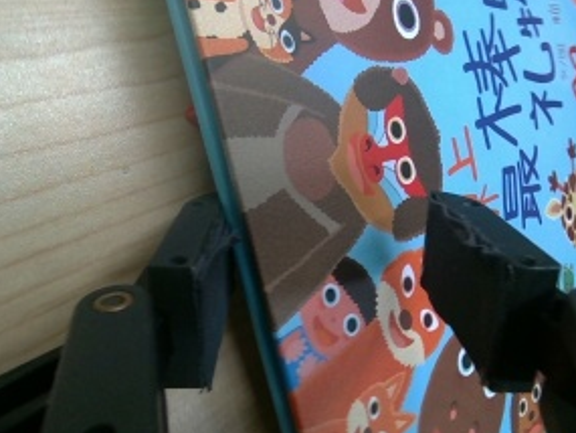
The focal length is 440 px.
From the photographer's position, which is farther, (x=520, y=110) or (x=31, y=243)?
(x=520, y=110)

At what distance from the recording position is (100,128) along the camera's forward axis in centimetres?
9.9

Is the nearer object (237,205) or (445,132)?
(237,205)

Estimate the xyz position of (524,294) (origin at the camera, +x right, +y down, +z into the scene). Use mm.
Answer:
(39, 13, 72)

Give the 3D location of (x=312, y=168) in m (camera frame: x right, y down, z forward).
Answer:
(0.006, -0.011, 0.102)

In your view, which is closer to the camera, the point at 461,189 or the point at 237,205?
the point at 237,205

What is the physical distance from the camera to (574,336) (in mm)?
65

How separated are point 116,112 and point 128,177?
1.5 centimetres

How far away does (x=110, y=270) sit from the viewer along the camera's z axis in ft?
0.324

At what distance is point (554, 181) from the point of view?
186 mm

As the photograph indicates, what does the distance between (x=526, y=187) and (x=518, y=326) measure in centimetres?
11.8

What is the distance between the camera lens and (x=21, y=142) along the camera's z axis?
8.9 centimetres

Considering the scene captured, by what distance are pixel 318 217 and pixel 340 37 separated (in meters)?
0.046

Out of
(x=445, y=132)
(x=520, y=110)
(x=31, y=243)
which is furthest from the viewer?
(x=520, y=110)

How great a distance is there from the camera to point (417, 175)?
5.14 inches

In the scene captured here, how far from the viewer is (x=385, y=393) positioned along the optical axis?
0.115 metres

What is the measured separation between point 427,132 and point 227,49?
7.2 cm

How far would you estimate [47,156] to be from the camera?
0.092 meters

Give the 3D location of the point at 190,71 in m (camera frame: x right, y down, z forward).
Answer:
(-0.021, -0.031, 0.093)

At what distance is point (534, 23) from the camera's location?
0.591 ft

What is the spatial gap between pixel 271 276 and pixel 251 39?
51mm

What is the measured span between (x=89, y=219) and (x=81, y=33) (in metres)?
0.041

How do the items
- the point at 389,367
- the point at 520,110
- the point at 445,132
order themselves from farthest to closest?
the point at 520,110
the point at 445,132
the point at 389,367
